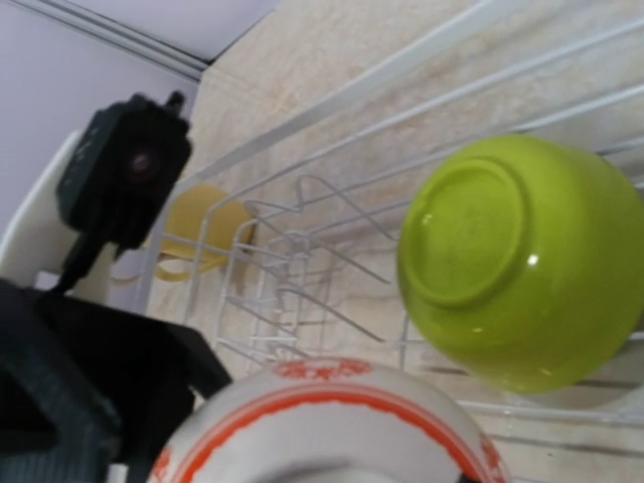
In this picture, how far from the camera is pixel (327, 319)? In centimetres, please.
About 37.1 centimetres
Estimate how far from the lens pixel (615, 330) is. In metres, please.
About 0.163 metres
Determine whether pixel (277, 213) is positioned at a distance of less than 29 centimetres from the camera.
No
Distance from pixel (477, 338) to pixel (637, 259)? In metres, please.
About 0.064 metres
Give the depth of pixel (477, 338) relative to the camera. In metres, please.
About 0.179 metres
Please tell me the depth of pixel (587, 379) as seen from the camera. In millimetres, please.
About 205 millimetres
